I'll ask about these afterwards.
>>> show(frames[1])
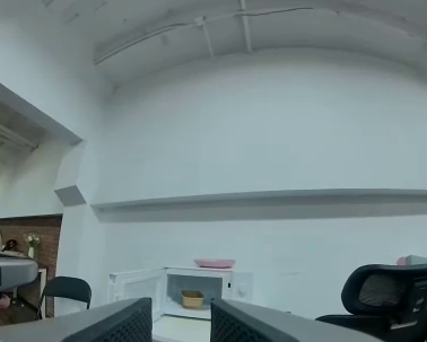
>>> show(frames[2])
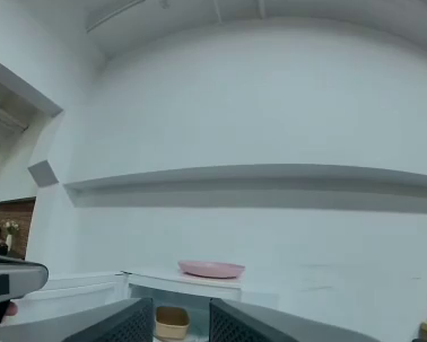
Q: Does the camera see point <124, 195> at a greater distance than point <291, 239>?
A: Yes
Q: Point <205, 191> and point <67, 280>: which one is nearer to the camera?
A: Point <67, 280>
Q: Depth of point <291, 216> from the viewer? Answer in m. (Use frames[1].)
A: 1.145 meters
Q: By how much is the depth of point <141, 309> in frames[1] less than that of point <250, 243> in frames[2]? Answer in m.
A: 0.701 meters
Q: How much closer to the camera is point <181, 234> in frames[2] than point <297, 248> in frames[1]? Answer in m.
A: 0.197 meters
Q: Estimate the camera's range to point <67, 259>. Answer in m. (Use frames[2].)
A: 0.882 meters
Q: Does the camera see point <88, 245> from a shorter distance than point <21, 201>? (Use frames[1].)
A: Yes
